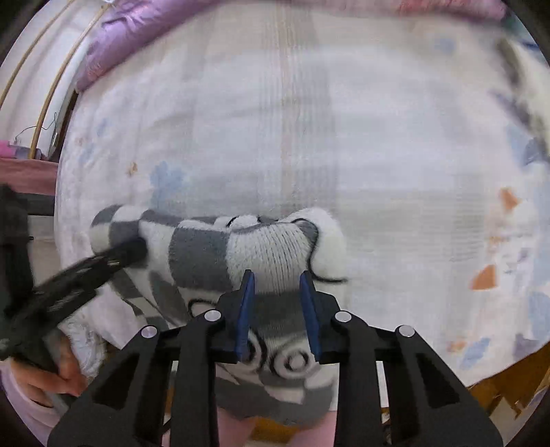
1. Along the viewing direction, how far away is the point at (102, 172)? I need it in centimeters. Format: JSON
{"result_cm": 41.5}
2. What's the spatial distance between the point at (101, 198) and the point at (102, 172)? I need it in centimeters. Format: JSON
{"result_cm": 7.2}
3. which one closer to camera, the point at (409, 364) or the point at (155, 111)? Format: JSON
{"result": "point at (409, 364)"}
